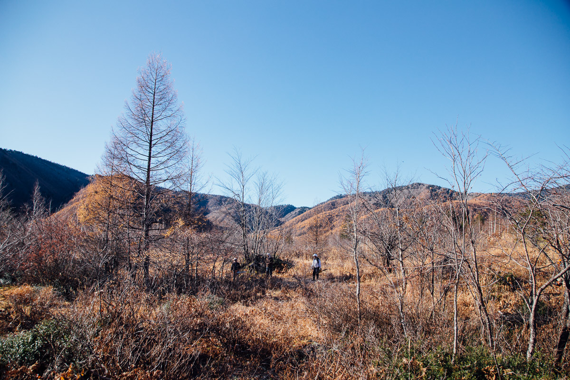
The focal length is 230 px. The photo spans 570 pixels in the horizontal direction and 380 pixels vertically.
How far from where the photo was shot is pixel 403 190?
8.66 m

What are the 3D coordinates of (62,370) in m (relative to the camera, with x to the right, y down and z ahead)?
(-2.81, 2.29, 2.97)

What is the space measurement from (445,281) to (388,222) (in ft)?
8.33

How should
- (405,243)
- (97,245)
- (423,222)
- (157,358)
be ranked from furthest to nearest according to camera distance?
(405,243) → (97,245) → (423,222) → (157,358)

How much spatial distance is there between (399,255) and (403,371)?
2.99 meters

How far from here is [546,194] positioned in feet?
12.8

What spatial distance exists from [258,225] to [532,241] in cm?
1332

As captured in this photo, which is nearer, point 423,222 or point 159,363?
point 159,363

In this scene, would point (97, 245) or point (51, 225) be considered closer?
point (97, 245)

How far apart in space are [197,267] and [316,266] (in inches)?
250

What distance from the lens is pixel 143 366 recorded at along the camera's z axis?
136 inches

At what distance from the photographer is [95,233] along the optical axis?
9.41 metres

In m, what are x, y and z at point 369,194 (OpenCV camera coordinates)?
(3.71, 0.20, 10.27)

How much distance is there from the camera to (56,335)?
354 cm

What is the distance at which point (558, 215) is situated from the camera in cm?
440

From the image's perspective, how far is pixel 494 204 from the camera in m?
4.49

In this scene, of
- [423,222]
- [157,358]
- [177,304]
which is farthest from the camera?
[423,222]

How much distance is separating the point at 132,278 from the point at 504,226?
36.4 ft

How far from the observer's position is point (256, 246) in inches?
561

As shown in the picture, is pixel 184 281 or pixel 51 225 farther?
pixel 51 225

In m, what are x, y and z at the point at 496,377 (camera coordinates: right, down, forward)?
(3.16, 2.81, 3.51)

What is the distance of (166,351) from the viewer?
3814mm

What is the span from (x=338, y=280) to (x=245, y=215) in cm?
657
